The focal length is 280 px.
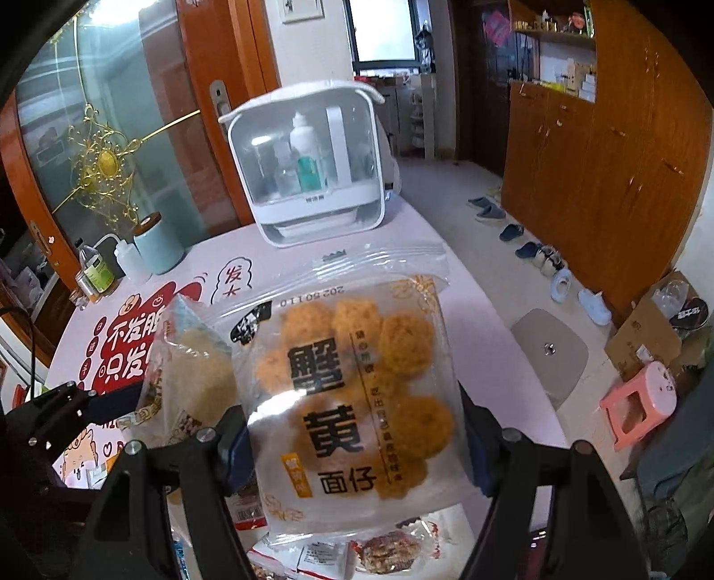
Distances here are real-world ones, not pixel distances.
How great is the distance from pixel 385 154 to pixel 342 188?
10.7 cm

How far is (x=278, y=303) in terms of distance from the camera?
0.095 meters

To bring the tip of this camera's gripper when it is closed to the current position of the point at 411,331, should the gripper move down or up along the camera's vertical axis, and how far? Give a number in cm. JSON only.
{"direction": "up", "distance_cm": 2.9}

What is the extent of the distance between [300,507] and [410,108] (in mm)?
3262

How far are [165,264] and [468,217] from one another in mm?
1903

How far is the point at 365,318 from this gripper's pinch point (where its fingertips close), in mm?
54

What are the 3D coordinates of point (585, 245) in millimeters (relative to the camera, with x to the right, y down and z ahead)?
(1340, -369, 1162)

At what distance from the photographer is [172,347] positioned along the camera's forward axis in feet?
0.446

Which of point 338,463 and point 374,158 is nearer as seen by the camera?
point 338,463

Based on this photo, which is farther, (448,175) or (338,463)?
(448,175)

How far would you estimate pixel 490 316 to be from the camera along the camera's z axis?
1.188 ft

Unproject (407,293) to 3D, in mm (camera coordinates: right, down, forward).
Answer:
(17, -5, 91)

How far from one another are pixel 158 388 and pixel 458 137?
3378 millimetres

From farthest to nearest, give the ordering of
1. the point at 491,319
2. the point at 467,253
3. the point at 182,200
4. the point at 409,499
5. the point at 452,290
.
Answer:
1. the point at 467,253
2. the point at 182,200
3. the point at 452,290
4. the point at 491,319
5. the point at 409,499

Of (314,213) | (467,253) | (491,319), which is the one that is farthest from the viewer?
(467,253)

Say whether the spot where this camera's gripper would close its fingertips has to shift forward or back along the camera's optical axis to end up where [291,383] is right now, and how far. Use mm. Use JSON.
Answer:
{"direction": "back", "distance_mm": 45}

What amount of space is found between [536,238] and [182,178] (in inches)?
78.97

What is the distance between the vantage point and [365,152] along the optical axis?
0.414 meters

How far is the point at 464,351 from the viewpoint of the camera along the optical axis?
333 mm

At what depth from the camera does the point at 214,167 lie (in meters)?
0.537

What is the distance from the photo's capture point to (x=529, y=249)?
1.482 meters

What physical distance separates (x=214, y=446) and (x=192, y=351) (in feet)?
0.279

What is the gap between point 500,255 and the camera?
1517 mm

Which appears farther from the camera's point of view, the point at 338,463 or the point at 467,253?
the point at 467,253

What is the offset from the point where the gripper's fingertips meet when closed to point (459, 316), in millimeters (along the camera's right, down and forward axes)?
(145, -24, 243)

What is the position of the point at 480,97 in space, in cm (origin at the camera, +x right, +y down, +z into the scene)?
(128.2, -219.8, 199.5)

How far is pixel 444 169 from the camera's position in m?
2.496
